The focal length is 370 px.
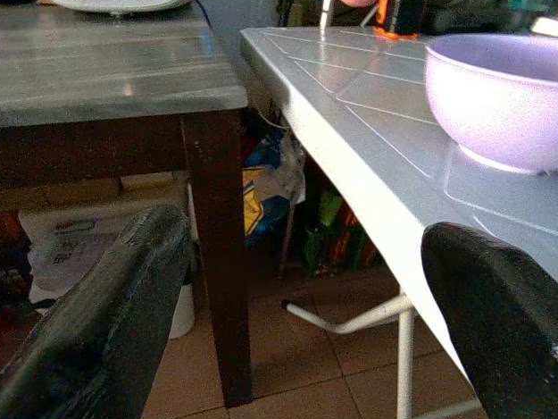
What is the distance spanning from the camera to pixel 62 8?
0.70 metres

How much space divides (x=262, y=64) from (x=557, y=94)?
0.39 meters

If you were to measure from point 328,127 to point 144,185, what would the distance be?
783 millimetres

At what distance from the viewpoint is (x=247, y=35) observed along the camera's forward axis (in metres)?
0.60

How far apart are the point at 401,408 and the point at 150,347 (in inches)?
27.28

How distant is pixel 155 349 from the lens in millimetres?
78

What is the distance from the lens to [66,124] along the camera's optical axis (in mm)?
330

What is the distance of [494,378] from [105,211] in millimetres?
973

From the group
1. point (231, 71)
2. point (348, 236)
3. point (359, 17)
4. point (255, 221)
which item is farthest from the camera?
point (348, 236)

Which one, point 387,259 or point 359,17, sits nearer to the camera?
point 387,259

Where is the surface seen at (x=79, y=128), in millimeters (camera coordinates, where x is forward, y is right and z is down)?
(336, -187, -76)

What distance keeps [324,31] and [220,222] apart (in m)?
0.39

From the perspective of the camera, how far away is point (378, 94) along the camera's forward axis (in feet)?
1.21

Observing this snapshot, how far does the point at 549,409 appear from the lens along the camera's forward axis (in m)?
0.06

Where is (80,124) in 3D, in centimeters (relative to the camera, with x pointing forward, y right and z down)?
(33.4, -18.5, -7.9)

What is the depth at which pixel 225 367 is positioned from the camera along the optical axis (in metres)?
0.70

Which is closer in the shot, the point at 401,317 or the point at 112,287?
the point at 112,287

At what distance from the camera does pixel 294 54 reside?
499mm

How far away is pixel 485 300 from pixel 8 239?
114.4 cm

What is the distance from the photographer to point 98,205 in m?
0.92

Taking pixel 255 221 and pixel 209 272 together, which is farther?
pixel 255 221

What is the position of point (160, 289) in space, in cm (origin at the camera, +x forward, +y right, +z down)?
(7.8, -2.6, 1.7)

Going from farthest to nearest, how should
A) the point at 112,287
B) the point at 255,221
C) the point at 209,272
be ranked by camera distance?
the point at 255,221 > the point at 209,272 > the point at 112,287
